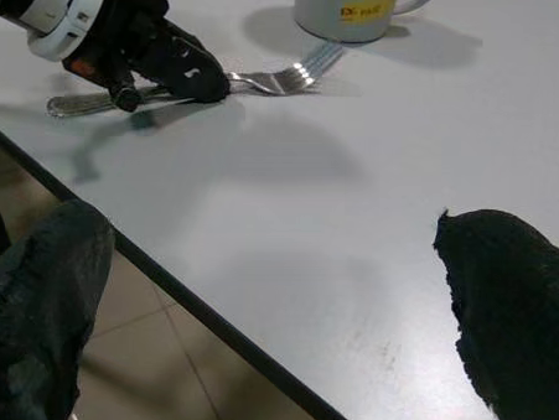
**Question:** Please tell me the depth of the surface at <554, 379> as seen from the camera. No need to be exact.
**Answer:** 70 millimetres.

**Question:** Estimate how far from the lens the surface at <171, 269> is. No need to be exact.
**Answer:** 227 millimetres.

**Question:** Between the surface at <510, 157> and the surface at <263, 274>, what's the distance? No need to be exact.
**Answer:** 170 millimetres.

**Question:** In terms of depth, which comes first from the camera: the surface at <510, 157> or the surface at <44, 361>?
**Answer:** The surface at <44, 361>.

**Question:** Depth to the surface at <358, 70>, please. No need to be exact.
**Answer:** 354 millimetres.

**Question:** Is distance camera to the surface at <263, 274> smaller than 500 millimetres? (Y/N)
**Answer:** Y.

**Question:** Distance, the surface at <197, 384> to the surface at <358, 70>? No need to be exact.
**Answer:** 692 millimetres.

